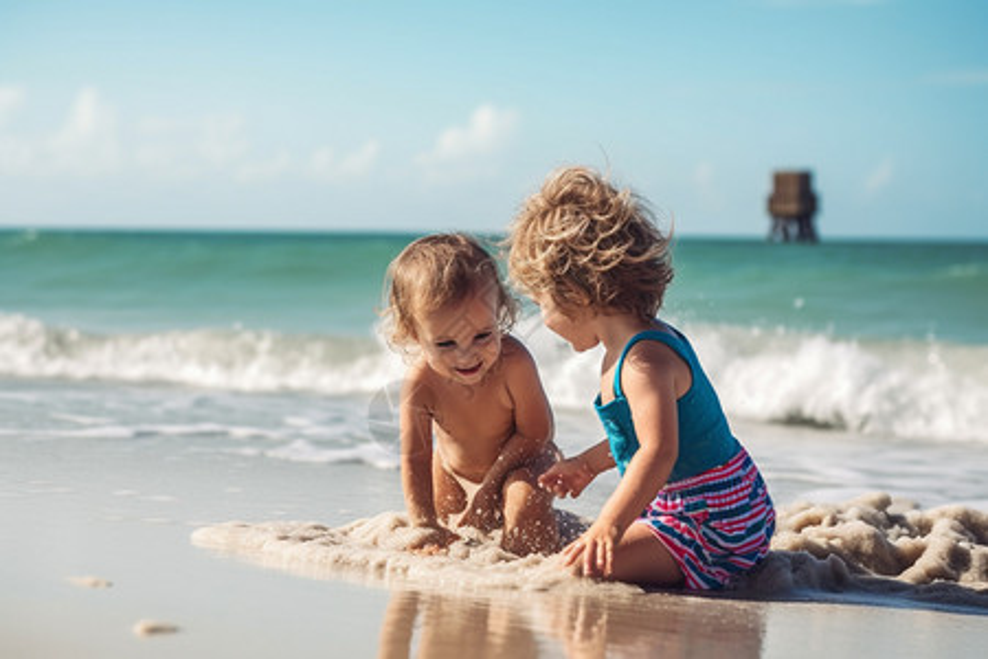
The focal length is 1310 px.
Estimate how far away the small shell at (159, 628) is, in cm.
261.5
